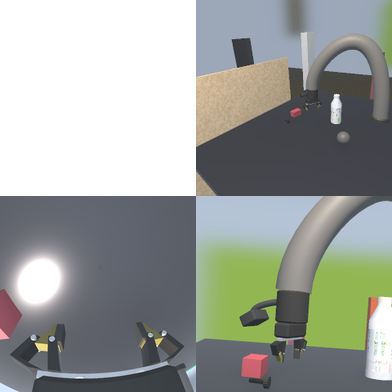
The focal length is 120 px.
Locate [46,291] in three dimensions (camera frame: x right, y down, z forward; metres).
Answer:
(-0.043, -0.002, 0.091)

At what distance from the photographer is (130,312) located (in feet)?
0.368

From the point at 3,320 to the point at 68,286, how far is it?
65 millimetres

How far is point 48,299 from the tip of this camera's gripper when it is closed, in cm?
5.3

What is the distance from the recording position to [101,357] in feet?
0.500

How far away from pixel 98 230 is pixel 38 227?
4.2cm

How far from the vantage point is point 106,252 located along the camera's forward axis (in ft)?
0.263

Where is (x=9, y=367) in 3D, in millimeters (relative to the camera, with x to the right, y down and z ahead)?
(-206, 180, 180)

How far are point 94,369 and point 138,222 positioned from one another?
0.217m

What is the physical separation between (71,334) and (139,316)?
2.96 inches

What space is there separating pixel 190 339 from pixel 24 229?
0.303 metres

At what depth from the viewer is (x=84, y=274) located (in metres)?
0.087

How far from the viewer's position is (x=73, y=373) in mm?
181

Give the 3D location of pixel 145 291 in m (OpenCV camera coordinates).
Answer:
(0.044, -0.003, 0.100)

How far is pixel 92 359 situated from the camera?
0.504 feet

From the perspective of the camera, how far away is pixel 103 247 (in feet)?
0.257

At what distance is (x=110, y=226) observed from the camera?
2.79 inches

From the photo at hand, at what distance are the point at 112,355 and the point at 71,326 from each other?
8.5 centimetres

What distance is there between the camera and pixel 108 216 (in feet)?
0.220
